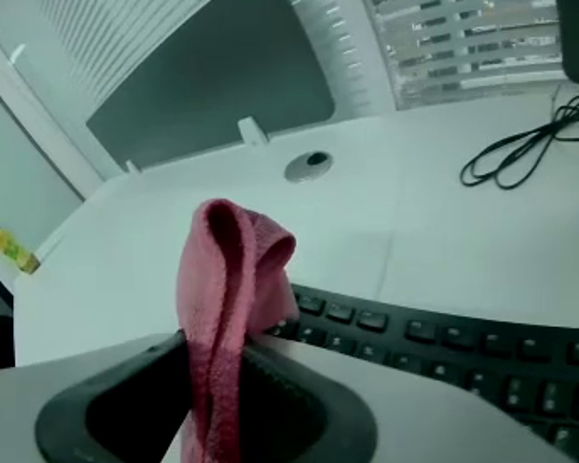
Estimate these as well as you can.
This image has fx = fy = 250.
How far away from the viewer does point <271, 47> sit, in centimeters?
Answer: 31.7 centimeters
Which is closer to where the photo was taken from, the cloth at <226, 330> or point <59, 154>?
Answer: the cloth at <226, 330>
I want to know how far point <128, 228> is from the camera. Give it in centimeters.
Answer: 44.8 centimeters
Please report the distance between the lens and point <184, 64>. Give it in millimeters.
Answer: 374 millimeters
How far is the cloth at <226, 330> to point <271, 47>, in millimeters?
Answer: 375 millimeters
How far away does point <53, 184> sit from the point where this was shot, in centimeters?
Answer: 138.4 centimeters
